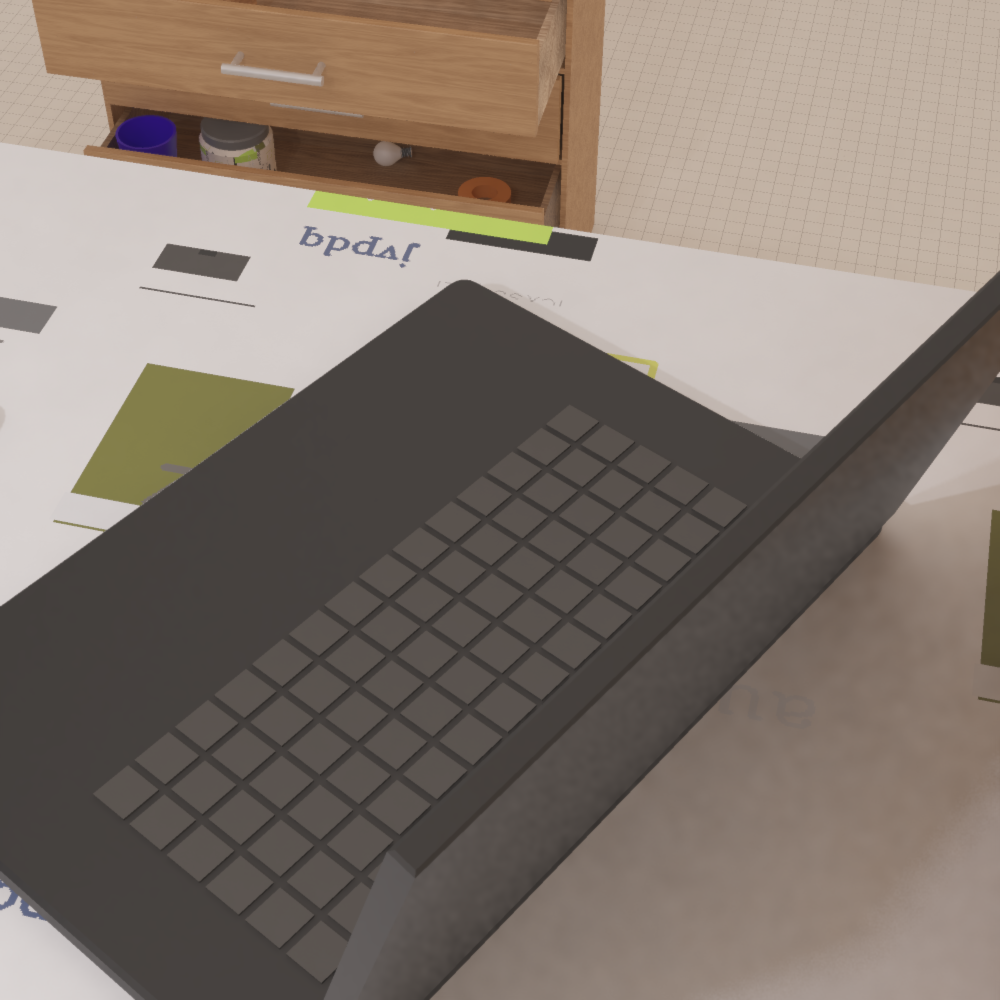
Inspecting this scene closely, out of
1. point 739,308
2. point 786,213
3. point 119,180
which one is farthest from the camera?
point 786,213

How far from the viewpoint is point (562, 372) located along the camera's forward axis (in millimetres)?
763

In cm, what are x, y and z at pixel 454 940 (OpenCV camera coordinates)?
(-1.3, 12.7, 50.6)

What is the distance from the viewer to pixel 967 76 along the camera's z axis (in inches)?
103.26

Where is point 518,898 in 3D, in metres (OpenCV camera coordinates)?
(0.006, 0.131, 0.575)

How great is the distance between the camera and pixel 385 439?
28.85 inches

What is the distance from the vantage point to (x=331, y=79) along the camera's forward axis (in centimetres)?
186.0

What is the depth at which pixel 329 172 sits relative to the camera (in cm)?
222.2

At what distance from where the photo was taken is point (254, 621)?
663mm

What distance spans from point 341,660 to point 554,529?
0.105m

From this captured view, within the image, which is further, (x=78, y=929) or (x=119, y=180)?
(x=119, y=180)

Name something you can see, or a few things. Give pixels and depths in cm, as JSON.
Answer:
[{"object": "laptop", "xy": [412, 643], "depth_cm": 65.4}]

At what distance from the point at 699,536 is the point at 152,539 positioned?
8.53 inches

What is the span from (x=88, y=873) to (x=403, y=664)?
0.446 ft

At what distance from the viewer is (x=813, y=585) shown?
638mm

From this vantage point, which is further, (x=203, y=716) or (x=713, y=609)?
(x=203, y=716)

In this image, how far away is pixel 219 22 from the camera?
1.841 m

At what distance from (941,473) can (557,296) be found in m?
0.198
